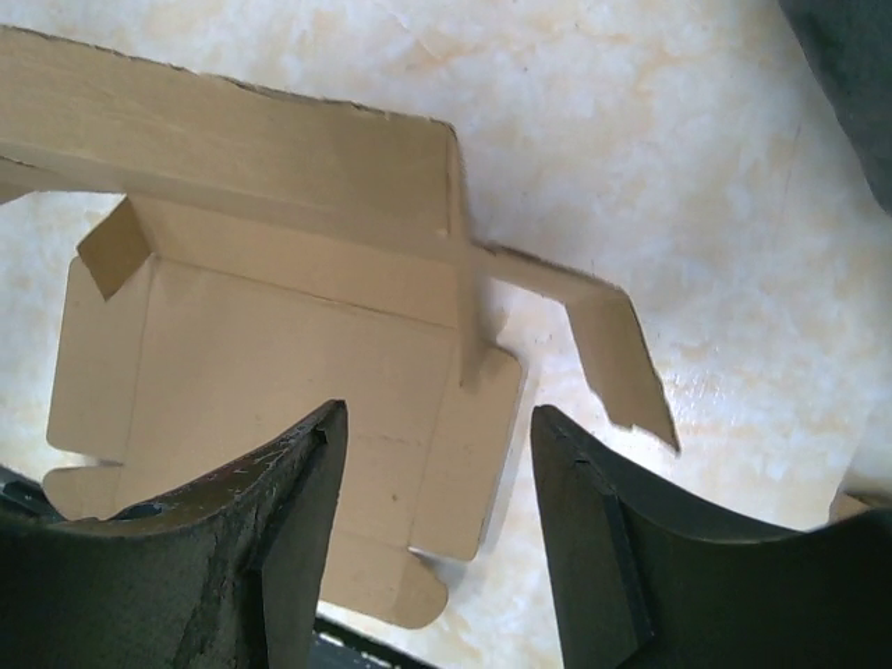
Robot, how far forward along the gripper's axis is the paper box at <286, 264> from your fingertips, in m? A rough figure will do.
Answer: 0.24 metres more.
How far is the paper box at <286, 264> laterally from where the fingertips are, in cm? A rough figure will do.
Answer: Roughly 12 centimetres to the left for the paper box at <286, 264>.
